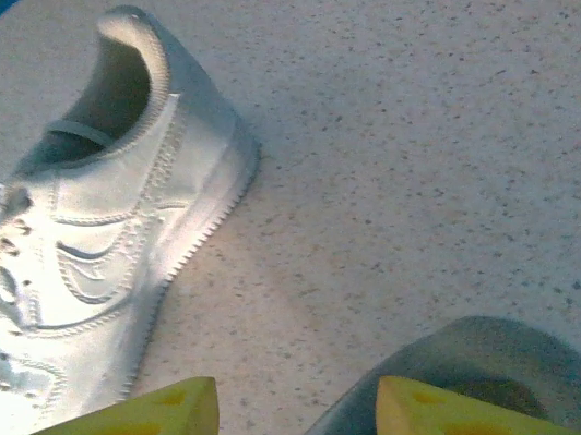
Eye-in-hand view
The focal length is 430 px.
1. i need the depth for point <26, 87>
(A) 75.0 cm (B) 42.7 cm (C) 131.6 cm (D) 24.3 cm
(B)
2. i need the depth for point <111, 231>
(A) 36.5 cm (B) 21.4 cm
(B)
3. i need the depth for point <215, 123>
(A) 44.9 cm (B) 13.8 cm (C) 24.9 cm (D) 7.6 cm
(C)
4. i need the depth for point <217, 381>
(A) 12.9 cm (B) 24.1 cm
(B)
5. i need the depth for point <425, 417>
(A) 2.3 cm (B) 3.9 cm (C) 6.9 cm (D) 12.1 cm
(C)
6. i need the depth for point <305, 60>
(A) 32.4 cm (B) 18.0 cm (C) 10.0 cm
(A)
